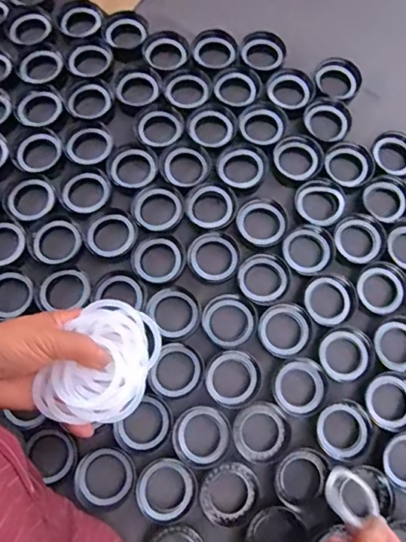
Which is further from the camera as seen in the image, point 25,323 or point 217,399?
point 217,399

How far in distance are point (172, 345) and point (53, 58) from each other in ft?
1.549

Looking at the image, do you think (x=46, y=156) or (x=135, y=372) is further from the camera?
(x=46, y=156)

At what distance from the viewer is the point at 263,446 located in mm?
562

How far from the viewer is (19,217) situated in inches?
25.11

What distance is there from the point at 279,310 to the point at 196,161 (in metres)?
0.252

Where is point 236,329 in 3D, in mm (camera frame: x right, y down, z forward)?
(44, 76, 600)

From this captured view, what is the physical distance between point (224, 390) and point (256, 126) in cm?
38.2

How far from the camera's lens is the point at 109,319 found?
404mm

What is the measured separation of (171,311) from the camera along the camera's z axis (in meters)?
0.596

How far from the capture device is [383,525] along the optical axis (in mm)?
405

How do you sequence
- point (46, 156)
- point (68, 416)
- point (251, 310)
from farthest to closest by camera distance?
point (46, 156) > point (251, 310) > point (68, 416)

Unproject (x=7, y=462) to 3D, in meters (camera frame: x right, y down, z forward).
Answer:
(-0.143, 0.140, 0.340)

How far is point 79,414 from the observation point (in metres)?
0.384

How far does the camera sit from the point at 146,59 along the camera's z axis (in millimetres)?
718

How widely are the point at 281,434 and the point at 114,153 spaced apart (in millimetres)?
429

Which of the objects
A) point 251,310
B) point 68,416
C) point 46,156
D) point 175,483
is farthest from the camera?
point 46,156

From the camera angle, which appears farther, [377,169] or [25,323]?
[377,169]

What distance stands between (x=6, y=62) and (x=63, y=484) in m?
0.614

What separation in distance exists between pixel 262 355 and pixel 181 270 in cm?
15.1

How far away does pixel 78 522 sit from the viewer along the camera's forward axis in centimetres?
47.9

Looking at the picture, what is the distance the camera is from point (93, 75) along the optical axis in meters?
0.724

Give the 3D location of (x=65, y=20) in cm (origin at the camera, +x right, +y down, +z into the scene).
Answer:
(-22.1, -40.1, 77.3)
